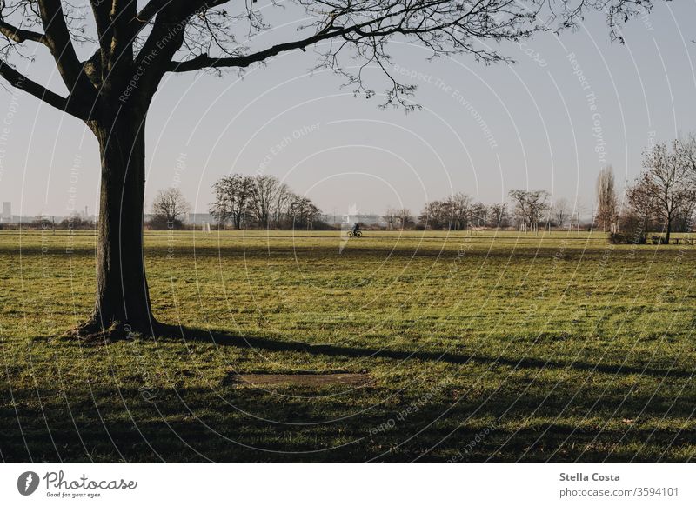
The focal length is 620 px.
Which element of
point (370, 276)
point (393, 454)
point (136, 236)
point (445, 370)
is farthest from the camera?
point (370, 276)

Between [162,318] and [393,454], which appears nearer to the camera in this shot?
[393,454]

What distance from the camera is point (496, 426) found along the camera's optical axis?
24.3ft

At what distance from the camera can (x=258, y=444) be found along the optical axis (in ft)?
22.2

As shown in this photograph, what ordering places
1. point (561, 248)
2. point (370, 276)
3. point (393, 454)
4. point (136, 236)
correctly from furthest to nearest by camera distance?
point (561, 248) → point (370, 276) → point (136, 236) → point (393, 454)

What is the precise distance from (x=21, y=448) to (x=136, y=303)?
5927 millimetres

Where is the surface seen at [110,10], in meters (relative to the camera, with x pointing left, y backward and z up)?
(4.85, -12.62, 4.95)

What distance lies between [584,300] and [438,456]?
14855 millimetres

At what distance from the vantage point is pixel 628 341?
1290 centimetres

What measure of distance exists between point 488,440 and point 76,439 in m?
4.56

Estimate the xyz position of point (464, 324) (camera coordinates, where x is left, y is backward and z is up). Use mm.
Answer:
(-2770, -14734, -1712)

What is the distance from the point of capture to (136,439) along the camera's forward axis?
6.82 meters

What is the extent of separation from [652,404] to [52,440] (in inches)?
297

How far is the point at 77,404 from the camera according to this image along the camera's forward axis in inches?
320

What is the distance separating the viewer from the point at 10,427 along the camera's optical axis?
23.8 ft

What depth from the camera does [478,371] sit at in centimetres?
1022

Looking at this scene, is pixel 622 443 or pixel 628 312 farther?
pixel 628 312

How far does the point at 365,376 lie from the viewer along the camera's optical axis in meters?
9.82

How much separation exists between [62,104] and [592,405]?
35.4 ft

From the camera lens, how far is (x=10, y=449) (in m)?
6.59

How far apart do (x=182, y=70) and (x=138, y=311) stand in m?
5.07

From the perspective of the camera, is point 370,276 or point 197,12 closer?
point 197,12

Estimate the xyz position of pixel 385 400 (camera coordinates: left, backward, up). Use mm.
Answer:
(-519, -8477, -2024)
